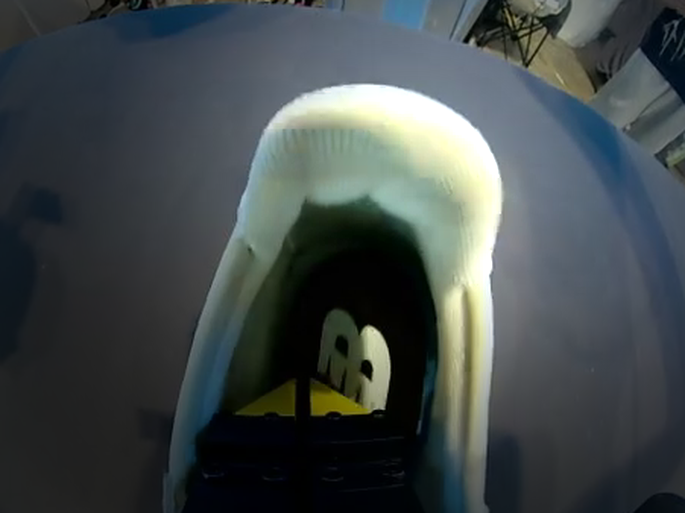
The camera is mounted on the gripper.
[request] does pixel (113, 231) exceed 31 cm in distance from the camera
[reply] no
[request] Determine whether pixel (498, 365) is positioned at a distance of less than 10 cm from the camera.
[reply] no
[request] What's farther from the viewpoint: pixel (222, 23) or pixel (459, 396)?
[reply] Pixel (222, 23), by depth.
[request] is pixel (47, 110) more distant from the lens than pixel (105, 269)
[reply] yes
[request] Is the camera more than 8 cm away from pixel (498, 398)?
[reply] yes
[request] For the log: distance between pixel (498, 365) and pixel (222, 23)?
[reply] Around 33.8 cm.
